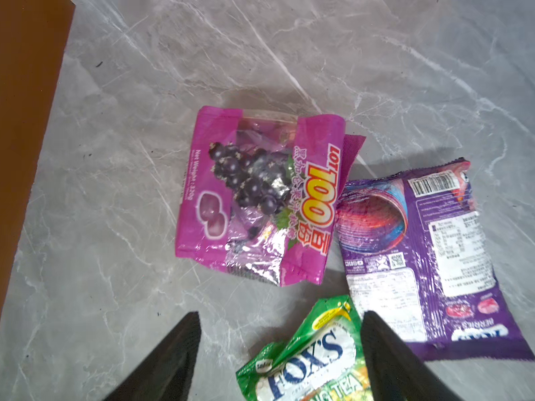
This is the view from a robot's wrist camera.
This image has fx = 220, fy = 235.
Q: The magenta packet at (270, 163) won't move. To reach it, does the large green snack bag at (314, 368) go up or down in the image?
A: Up.
Q: In this photo, with respect to the magenta packet at (270, 163), does the purple packet at (419, 272) appear left or right?
A: Right.
Q: I'm trying to figure out the layout here. Is the purple packet at (419, 272) on the left or the right of the large green snack bag at (314, 368) in the photo?
A: Right.
Q: Which way does the purple packet at (419, 272) have to go in the picture to reach the magenta packet at (270, 163)? Up or down?
A: Up.
